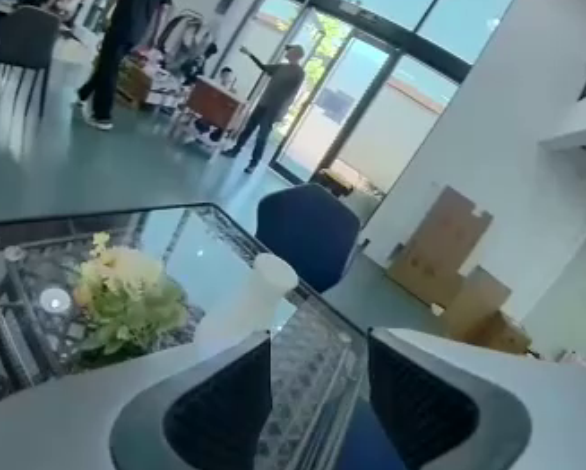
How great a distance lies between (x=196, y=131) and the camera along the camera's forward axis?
10.818 ft

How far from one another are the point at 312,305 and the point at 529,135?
3.41 meters

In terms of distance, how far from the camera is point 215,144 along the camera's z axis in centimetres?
331.7

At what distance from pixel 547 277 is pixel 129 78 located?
5836 mm

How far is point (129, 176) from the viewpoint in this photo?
6.331 feet

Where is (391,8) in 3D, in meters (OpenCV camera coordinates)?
(1.322, -3.125, 2.821)

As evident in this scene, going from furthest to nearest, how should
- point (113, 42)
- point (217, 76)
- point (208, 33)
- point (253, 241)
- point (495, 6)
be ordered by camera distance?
point (217, 76) → point (208, 33) → point (495, 6) → point (113, 42) → point (253, 241)

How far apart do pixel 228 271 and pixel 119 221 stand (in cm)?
26.7

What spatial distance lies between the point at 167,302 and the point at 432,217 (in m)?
3.04

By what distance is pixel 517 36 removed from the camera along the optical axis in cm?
209.8

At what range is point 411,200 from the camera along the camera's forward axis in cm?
312.5

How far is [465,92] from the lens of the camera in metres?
2.57

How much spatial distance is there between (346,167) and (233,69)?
248.6 centimetres

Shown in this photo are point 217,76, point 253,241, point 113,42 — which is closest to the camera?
point 253,241

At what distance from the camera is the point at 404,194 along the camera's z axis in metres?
3.15

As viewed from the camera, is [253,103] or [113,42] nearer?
[113,42]

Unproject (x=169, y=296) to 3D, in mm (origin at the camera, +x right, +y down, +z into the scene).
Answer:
(-173, 89, 369)

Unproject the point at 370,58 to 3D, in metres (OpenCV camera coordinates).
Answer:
(1.036, -2.425, 3.153)

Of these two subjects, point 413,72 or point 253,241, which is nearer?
point 253,241

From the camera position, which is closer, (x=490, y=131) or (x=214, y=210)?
(x=214, y=210)

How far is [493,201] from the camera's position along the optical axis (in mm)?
2693

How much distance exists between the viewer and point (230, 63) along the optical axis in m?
3.90

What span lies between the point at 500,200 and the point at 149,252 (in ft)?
11.44
